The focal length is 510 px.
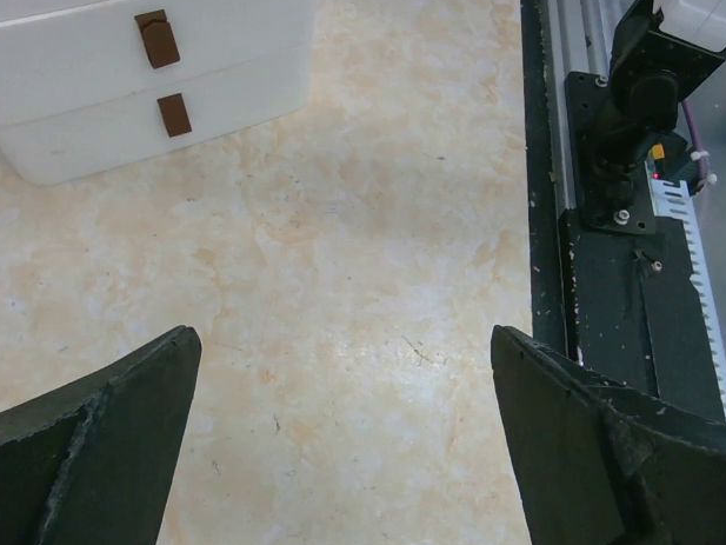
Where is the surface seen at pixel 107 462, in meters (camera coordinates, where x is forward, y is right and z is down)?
(0.092, -0.047, 0.035)

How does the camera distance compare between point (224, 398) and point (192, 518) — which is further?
point (224, 398)

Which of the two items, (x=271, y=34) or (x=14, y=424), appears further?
(x=271, y=34)

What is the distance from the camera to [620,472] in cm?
8.1

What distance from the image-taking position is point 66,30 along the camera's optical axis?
31.7 cm

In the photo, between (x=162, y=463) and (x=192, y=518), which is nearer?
(x=162, y=463)

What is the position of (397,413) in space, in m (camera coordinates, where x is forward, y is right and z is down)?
(0.380, 0.025, 0.105)

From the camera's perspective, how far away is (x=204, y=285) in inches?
15.89

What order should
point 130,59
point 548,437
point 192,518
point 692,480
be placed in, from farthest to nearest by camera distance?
point 130,59 > point 192,518 > point 548,437 > point 692,480

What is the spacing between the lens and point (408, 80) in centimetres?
53.4

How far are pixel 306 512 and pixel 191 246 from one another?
0.738 feet

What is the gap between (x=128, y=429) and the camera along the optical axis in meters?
0.100

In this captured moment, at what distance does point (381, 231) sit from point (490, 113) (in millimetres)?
189

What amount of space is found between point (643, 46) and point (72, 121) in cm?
43.4

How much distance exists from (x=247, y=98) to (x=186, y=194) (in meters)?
0.101

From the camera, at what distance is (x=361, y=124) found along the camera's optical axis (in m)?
0.499

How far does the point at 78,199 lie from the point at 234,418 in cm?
23.2

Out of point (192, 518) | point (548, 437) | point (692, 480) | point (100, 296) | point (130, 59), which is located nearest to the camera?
point (692, 480)

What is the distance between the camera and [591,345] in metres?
0.424

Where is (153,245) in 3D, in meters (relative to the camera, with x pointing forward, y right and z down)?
(0.413, -0.173, -0.022)

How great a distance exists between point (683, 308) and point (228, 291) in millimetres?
387

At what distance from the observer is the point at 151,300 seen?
392 millimetres

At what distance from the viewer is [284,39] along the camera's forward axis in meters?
0.415
